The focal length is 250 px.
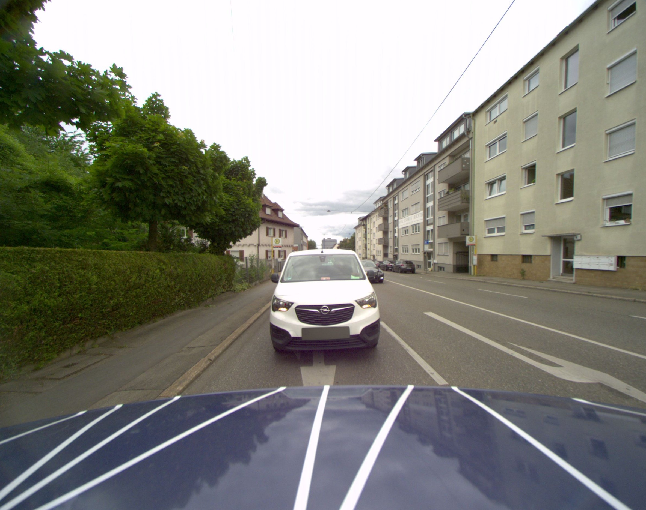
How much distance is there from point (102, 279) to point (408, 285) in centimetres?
1330

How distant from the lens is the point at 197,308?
25.6 feet

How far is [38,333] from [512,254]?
21106 mm

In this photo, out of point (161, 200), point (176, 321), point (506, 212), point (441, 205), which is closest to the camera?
point (161, 200)

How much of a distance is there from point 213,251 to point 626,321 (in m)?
13.0

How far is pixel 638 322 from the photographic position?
5908 mm

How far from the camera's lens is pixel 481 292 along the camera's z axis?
11252mm

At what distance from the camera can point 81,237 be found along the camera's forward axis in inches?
332

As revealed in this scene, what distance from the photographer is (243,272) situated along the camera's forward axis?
493 inches

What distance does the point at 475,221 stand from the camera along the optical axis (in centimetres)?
2046

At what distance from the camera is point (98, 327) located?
13.9 feet

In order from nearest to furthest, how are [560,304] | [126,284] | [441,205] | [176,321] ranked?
[126,284]
[176,321]
[560,304]
[441,205]

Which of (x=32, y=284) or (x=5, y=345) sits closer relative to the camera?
(x=5, y=345)

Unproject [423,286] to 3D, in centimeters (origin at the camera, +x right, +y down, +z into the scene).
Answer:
(578, 180, 1409)

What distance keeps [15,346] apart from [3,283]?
30.4 inches

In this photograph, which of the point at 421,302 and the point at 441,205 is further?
the point at 441,205

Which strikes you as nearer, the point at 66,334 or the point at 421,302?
the point at 66,334

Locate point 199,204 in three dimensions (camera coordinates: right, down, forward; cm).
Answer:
(-303, -122, 619)

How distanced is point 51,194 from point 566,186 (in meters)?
23.5

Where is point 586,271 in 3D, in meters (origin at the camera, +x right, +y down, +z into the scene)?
(12.84, 0.82, 11.88)

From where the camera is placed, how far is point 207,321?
21.3 feet

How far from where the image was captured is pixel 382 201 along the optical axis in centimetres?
5361

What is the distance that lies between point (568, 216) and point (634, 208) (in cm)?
274
